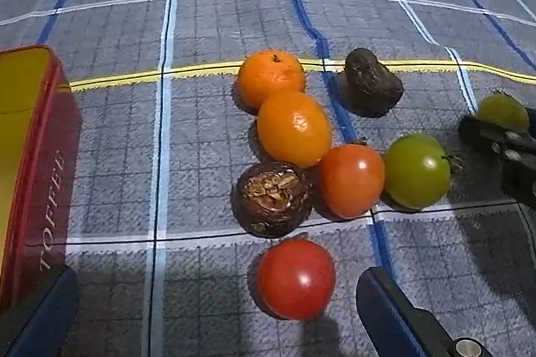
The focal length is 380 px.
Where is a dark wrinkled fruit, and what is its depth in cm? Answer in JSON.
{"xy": [373, 84], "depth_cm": 18.8}
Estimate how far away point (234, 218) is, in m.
0.172
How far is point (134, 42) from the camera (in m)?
0.255
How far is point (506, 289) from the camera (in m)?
0.139
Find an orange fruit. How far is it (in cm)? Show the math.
Pixel: (291, 123)
Edge pixels: (265, 101), (321, 157)
Size in the image = √((321 - 265)² + (157 - 101)²) = 79 px
Actual size ≈ 3.7 cm
Depth = focal length × actual size / size in the image = 380 × 3.7 / 79 = 17.8 cm
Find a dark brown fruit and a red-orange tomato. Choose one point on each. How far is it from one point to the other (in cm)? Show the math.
Dark brown fruit: at (271, 201), depth ≈ 15.7 cm
Red-orange tomato: at (349, 170), depth ≈ 15.3 cm
Difference in the image plane ≈ 3.6 cm
Depth difference = 15.7 - 15.3 = 0.4 cm
Total distance = √(difference in the image plane² + depth difference²) = √(3.6² + 0.4²) = 3.6 cm
